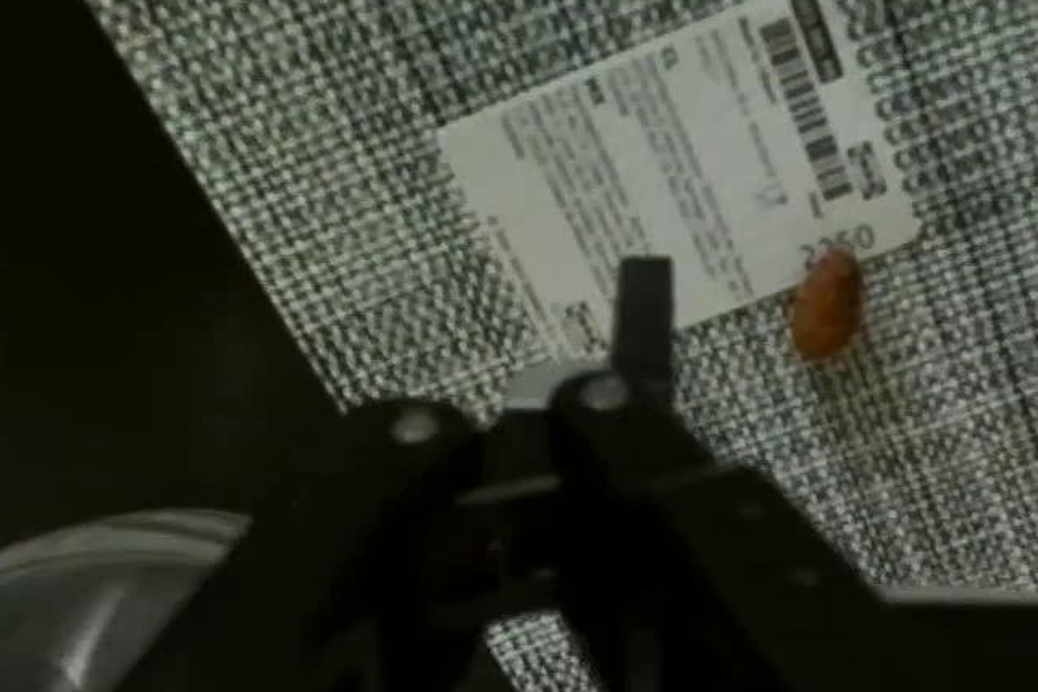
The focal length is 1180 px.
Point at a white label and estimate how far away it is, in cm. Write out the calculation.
Pixel: (678, 154)
Edges: (491, 252), (877, 103)
Span in the image = √((877 − 491)² + (252 − 103)²) = 414 px
Real span ≈ 6.3 cm
Distance = focal length × real span ÷ span in the image = 1180 × 6.3 ÷ 414 = 18.0 cm
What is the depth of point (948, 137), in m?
0.179
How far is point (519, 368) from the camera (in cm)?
19.2
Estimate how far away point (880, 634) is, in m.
0.084
